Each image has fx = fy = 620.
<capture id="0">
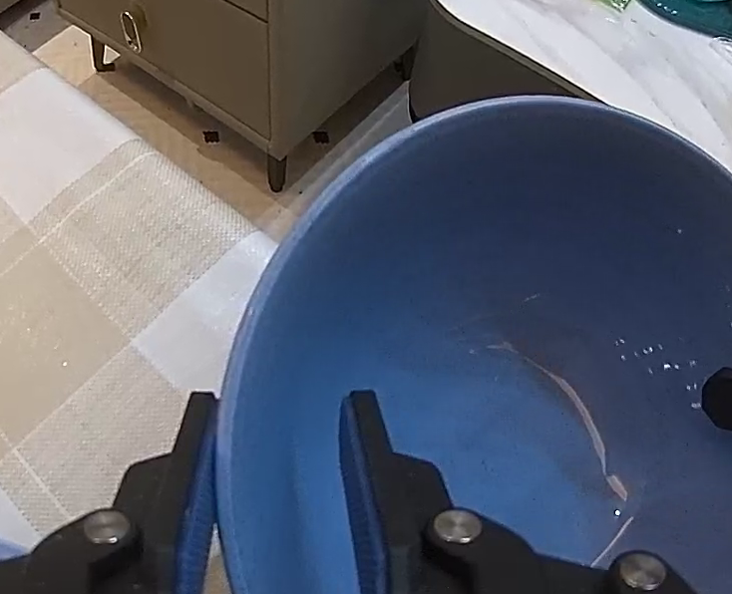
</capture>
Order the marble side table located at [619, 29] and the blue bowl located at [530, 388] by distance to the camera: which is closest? The blue bowl
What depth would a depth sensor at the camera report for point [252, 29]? 20.0 inches
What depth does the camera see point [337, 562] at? 5.2 inches
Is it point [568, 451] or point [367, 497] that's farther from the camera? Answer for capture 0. Point [568, 451]
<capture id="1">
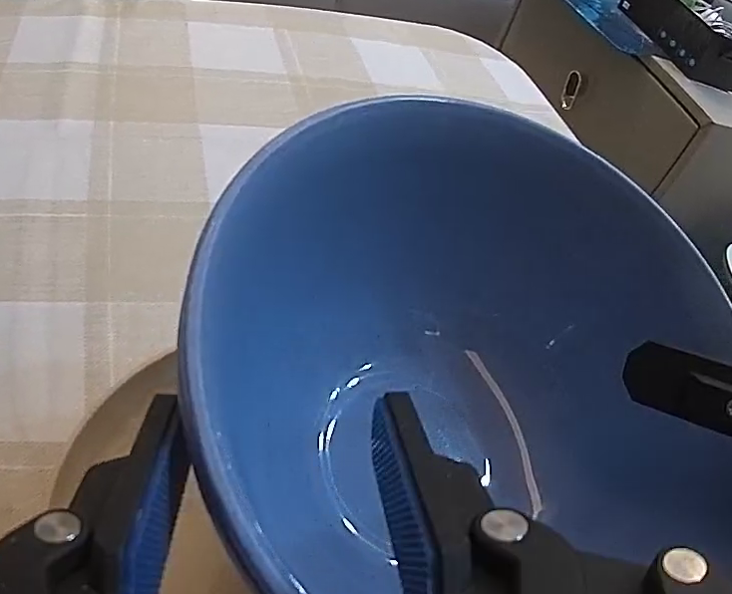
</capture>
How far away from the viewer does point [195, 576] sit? 8.2 inches
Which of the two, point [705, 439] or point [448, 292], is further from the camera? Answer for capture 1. Point [448, 292]
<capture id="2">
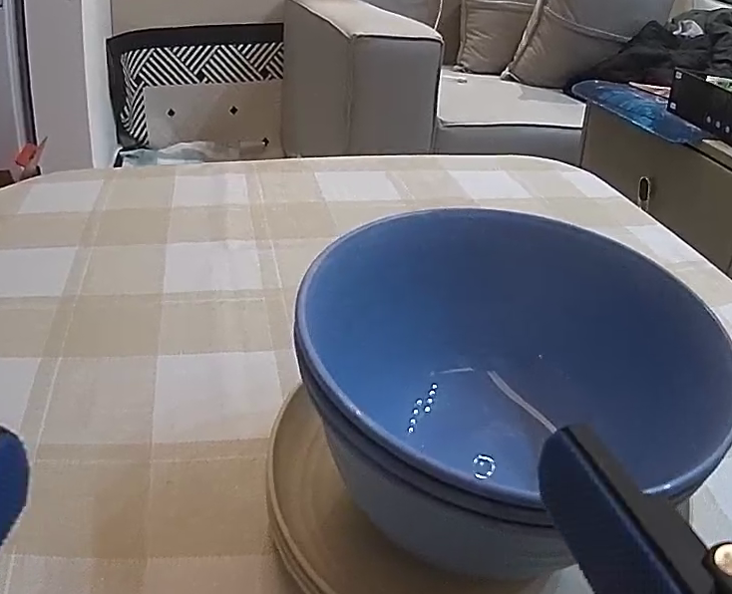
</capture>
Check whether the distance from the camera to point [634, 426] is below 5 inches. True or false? False
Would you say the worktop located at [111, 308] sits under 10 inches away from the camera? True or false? False
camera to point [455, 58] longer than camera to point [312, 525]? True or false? True
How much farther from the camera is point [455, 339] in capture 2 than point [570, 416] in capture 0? 3.7 inches
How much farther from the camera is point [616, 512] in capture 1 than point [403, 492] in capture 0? 3.5 inches
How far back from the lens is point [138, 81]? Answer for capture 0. 32.6 inches
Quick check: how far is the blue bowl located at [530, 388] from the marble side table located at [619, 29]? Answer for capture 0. 16.5 inches
